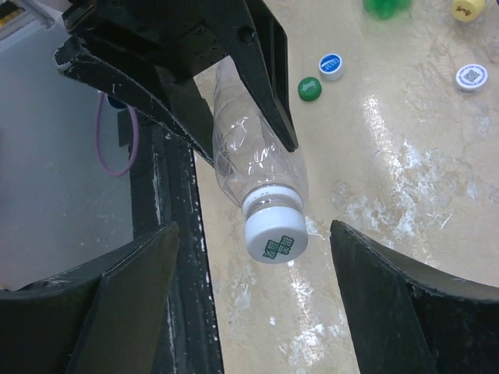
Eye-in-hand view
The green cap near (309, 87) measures 0.03 metres across.
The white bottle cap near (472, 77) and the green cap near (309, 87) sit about 0.18 metres from each other.
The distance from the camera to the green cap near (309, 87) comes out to 0.39 metres.
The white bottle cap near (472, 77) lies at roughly 0.32 metres from the camera.
